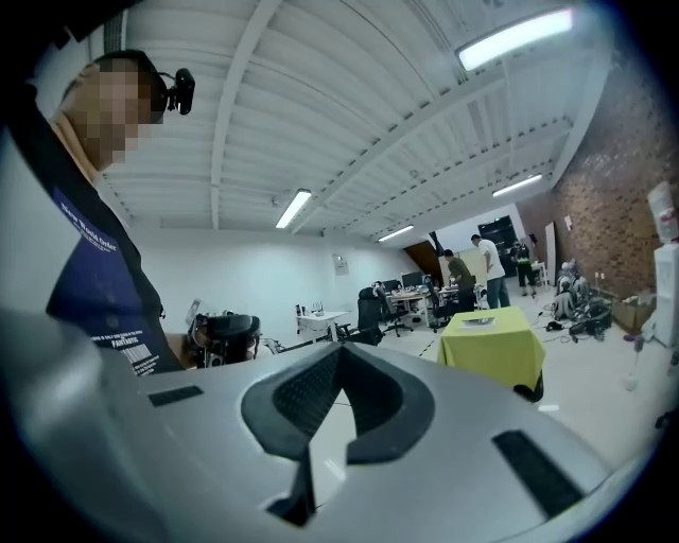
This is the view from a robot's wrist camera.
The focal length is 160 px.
Quick one: pixel <348, 204> nearer the lens than pixel <208, 346>? Return a boolean. Answer: False
Find the distance between pixel <289, 237> and the camera. Answer: 374 centimetres.
does pixel <455, 335> sit closer to the lens than pixel <219, 219> does
Return a boolean. Answer: True
What is the true 3D distance from pixel <208, 346> to pixel <348, 204>? Answer: 345 centimetres.
how far away is pixel <271, 309> from pixel <331, 315> Answer: 132 centimetres.
depth from camera for pixel <271, 309> Answer: 314 centimetres.
